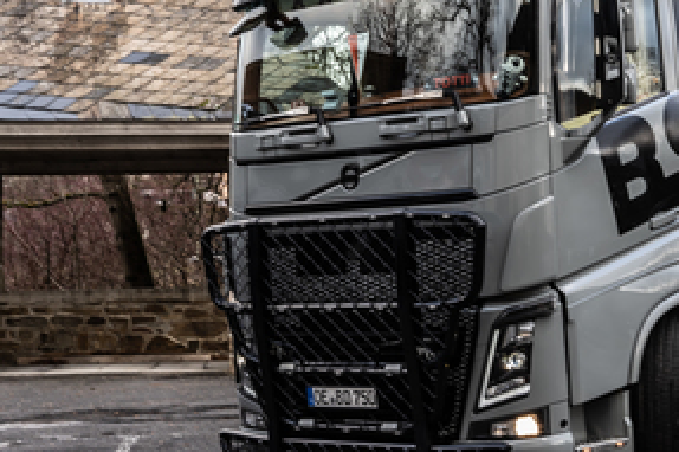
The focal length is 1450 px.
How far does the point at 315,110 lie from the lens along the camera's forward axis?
738cm

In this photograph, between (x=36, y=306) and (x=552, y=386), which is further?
(x=36, y=306)

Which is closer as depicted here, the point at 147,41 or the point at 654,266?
the point at 654,266

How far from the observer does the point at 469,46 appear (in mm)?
6944

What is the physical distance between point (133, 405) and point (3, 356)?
568 centimetres

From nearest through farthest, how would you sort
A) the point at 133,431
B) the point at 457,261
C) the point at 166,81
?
the point at 457,261 → the point at 133,431 → the point at 166,81

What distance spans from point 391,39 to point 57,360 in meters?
11.8

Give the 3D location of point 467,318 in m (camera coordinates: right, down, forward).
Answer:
(0.61, 0.44, 6.90)

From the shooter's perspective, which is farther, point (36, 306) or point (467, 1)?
point (36, 306)

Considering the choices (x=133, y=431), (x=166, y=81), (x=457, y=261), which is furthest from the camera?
(x=166, y=81)

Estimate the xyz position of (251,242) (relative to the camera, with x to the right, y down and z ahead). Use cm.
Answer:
(-45, 8, 752)

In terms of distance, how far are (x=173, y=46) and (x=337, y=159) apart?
9.47 metres

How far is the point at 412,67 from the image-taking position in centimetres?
711

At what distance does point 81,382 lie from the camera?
52.0 ft

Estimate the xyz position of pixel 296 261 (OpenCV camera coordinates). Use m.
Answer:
(-0.21, 0.18, 7.42)

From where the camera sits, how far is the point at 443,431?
278 inches

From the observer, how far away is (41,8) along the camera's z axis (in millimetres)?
17116

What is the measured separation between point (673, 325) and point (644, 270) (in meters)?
0.41

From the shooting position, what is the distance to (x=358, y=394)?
7.30 m

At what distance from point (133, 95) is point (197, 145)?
2.76 ft

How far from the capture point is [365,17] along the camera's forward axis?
735cm

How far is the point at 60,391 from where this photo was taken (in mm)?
14679

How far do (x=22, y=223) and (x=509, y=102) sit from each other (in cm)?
2533
